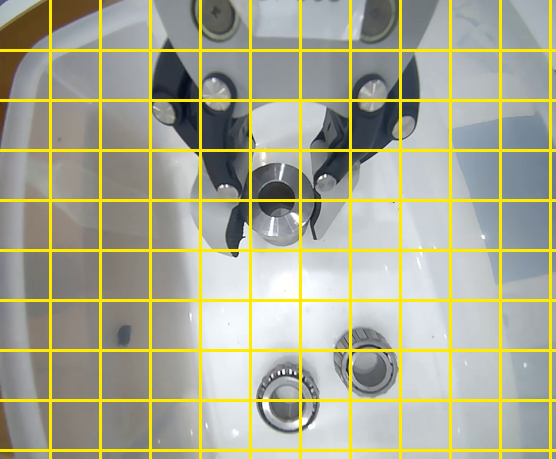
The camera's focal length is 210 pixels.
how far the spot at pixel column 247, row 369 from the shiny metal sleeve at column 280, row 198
11.7 cm
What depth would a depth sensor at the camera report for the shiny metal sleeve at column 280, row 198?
10.7 cm
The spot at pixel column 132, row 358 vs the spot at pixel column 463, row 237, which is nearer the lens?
The spot at pixel column 132, row 358
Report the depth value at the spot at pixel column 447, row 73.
16.4 cm
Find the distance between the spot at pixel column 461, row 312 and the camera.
13.4 cm
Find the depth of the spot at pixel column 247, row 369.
13.9 cm
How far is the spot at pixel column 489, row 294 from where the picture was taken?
13.5 cm
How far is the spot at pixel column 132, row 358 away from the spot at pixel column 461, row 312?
19.8 cm
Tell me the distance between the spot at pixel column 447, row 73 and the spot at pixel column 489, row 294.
18.3 cm
